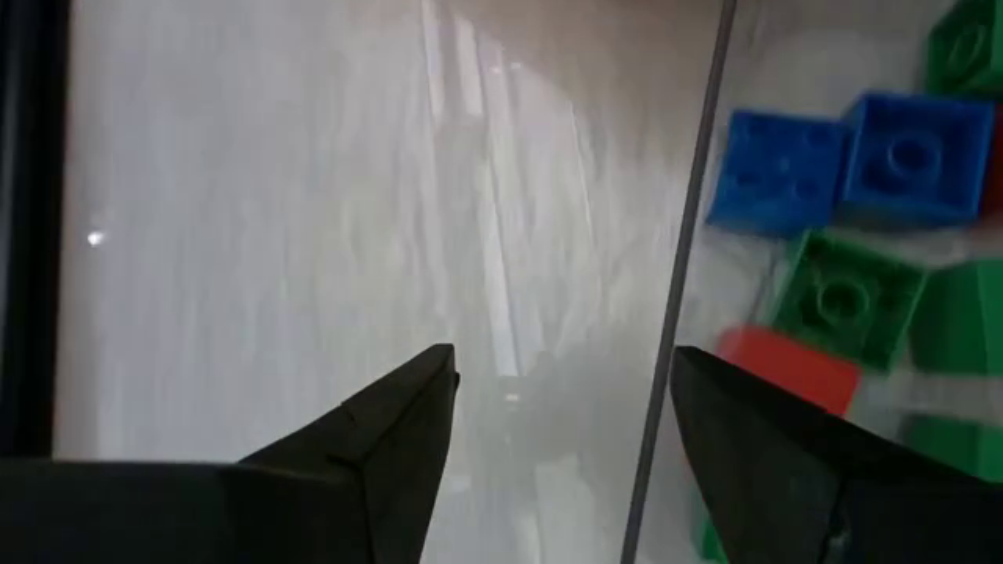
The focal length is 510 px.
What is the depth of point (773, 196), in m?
0.156
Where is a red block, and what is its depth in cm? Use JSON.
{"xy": [800, 368], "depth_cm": 14.4}
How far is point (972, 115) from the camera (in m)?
0.143
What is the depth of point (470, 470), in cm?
18.0
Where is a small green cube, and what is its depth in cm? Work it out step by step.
Pixel: (843, 310)
Endpoints: (829, 352), (866, 249)
Apparent size = √((866 − 829)² + (352 − 249)²) = 109 px
Physical size ≈ 3.2 cm
Depth = focal length × physical size ÷ apparent size = 510 × 3.2 ÷ 109 = 15.0 cm
